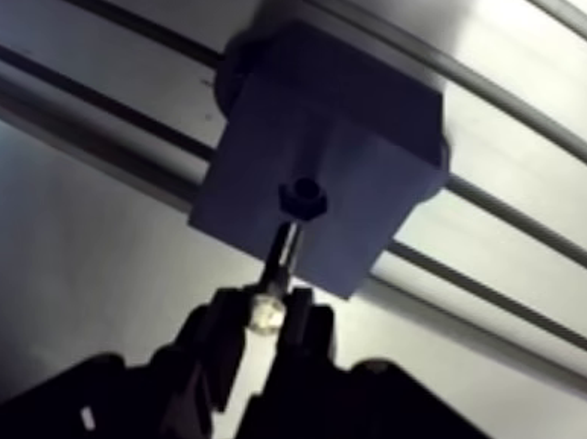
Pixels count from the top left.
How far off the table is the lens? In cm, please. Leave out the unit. 24.5
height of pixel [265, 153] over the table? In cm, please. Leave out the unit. 6.6
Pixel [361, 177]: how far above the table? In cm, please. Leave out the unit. 6.6
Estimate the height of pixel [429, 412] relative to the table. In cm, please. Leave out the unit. 17.4
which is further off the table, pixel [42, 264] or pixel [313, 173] pixel [313, 173]
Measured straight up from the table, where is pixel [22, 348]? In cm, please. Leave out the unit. 0.0
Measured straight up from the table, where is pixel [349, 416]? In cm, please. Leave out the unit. 16.7
